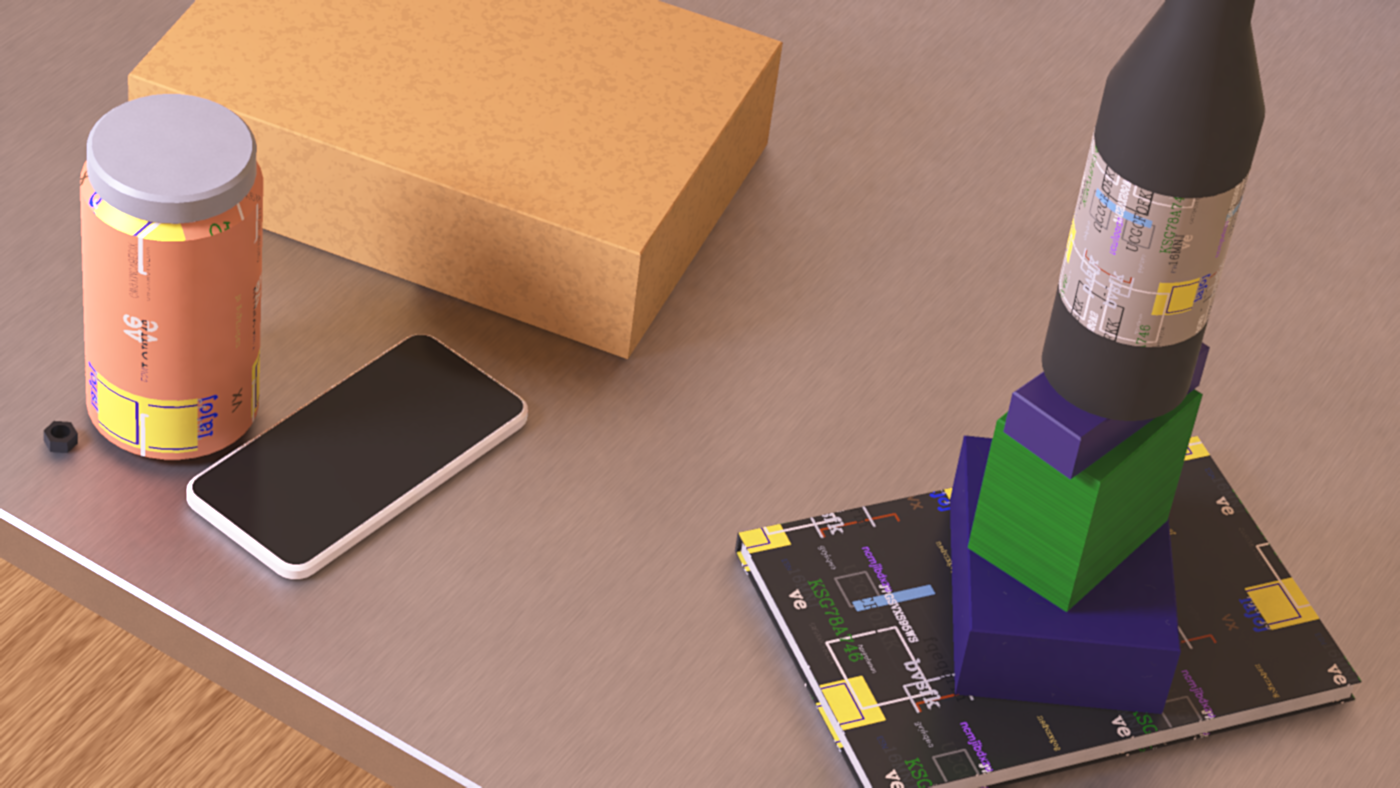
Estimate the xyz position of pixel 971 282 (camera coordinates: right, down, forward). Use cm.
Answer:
(12.9, -5.3, 162.0)

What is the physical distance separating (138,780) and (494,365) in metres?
1.088

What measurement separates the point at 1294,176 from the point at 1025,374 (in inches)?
8.54

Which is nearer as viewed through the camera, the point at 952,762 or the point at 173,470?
the point at 952,762

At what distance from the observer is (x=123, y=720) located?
101.54 inches

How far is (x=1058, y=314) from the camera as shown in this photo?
1.332 metres

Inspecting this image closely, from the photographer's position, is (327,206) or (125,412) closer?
(125,412)

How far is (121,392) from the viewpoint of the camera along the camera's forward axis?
1452mm

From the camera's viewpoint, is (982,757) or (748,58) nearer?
(982,757)

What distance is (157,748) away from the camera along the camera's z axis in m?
2.563

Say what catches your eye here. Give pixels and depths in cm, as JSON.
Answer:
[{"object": "box", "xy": [490, 140], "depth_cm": 155.8}, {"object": "jar", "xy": [172, 276], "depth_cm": 140.0}]

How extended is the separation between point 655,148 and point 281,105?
6.77 inches

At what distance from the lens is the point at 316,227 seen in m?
1.581

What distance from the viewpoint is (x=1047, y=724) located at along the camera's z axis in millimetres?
1407

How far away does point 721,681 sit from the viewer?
1.422m

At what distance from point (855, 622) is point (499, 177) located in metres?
0.269

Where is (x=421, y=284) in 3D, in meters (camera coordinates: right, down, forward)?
(-0.129, -0.051, 1.577)

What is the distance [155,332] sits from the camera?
1422 millimetres
